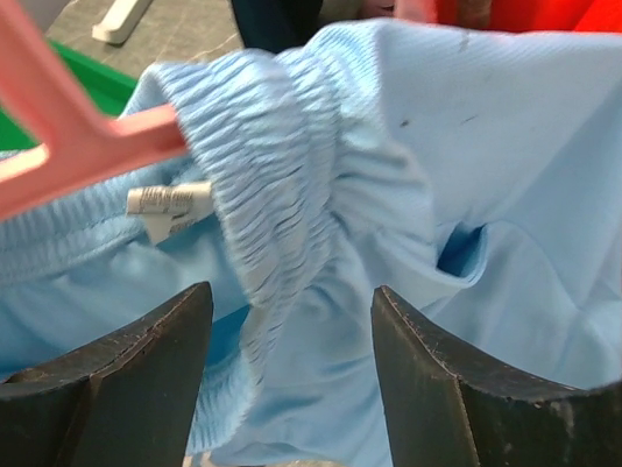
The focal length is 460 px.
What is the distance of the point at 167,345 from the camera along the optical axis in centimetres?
10.2

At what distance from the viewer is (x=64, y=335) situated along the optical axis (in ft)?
0.64

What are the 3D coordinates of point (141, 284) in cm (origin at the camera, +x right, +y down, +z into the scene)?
(-7.1, 2.1, 18.9)

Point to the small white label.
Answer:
[169, 202]

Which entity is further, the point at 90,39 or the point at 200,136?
the point at 90,39

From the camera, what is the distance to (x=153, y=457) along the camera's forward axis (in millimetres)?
93

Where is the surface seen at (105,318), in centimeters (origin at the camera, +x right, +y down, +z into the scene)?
(-8.8, 3.6, 19.3)

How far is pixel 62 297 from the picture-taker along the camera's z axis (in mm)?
186

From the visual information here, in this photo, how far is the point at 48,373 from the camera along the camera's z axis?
0.08 m

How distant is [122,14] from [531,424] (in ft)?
2.15

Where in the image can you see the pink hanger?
(29, 115)

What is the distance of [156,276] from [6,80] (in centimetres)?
10.1

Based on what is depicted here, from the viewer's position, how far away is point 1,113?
1.916 feet

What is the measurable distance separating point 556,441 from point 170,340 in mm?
83

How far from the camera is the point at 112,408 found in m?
0.07

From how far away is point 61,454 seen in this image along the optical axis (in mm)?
60

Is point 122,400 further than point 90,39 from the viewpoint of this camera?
No

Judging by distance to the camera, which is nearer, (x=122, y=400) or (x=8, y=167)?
(x=122, y=400)

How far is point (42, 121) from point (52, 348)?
12.3 centimetres
